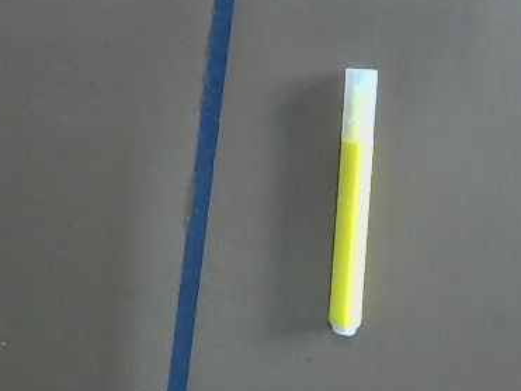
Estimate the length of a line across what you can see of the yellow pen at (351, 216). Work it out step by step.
Actual span ≈ 13.3 cm
Endpoints: (344, 335), (361, 69)
Apparent span = √((361 − 344)² + (335 − 69)²) = 267 px
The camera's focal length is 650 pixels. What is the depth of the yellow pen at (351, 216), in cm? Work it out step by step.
Depth = focal length × actual span / apparent span = 650 × 13.3 / 267 = 32.4 cm
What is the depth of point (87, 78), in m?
0.325
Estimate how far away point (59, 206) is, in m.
0.331
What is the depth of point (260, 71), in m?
0.323
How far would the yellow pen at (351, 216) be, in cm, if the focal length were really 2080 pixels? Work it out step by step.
Depth = focal length × actual span / apparent span = 2080 × 13.3 / 267 = 103.6 cm
